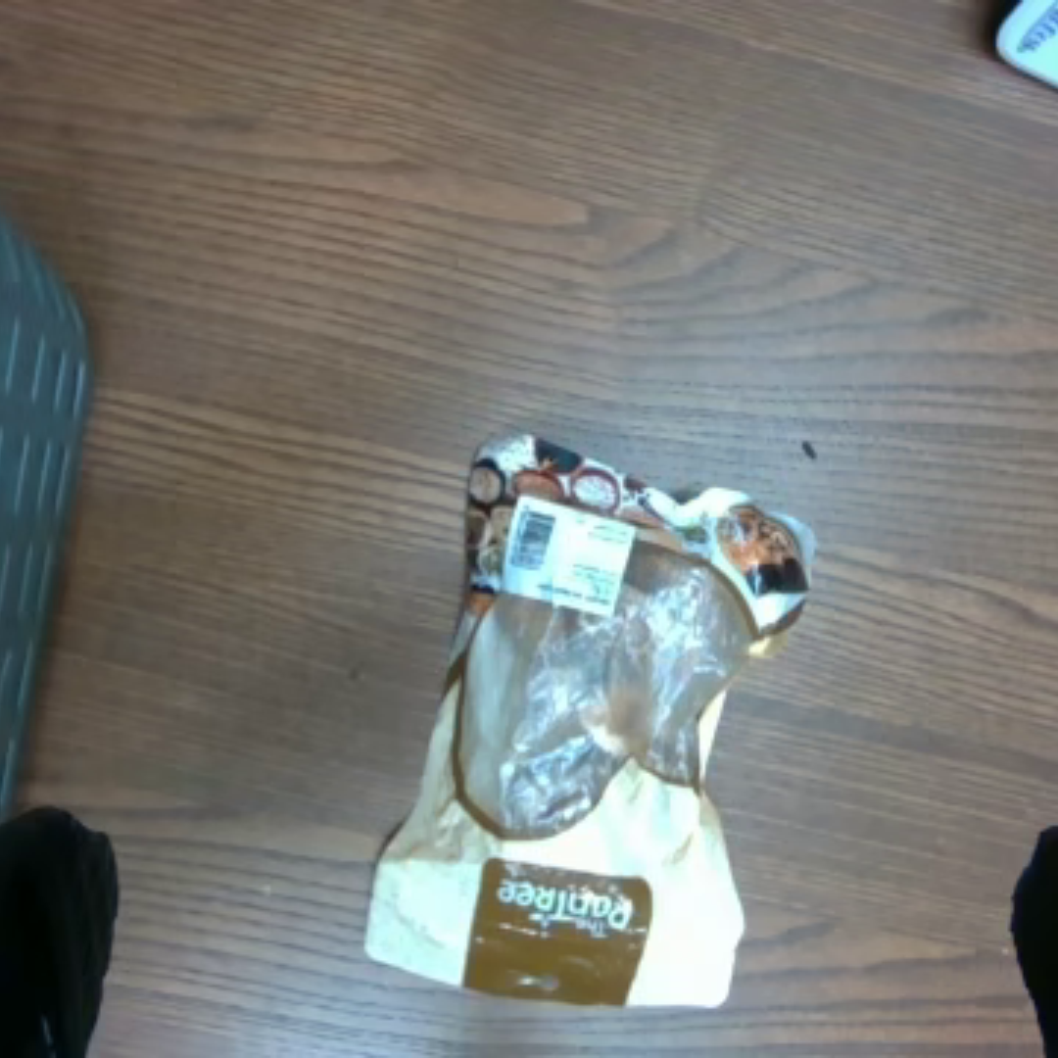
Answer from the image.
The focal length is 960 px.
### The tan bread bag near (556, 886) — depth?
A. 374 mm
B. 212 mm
A

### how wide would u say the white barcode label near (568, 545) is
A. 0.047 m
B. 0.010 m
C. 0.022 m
A

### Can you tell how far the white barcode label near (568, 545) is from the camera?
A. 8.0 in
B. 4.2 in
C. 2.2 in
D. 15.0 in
D

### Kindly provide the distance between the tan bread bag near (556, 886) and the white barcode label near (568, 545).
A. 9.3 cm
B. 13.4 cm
B

